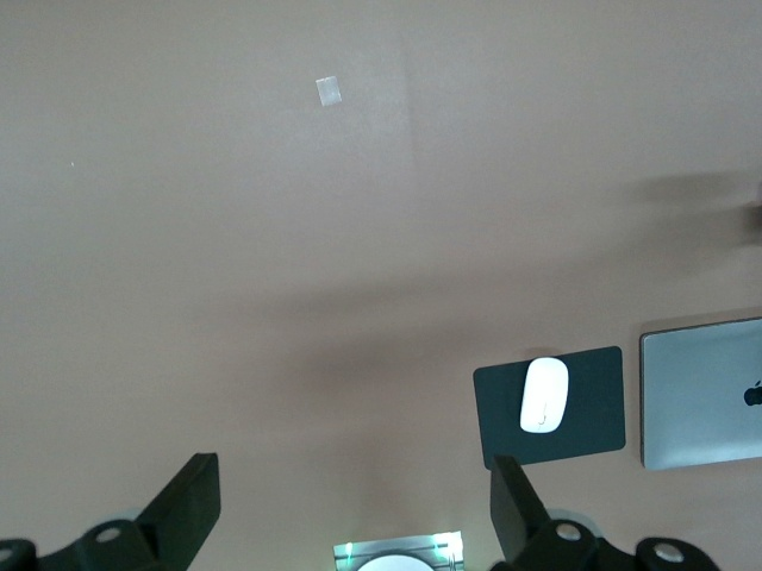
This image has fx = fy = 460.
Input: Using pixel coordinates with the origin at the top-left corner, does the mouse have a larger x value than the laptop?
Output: no
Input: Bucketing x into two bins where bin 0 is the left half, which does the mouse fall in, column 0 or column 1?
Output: column 1
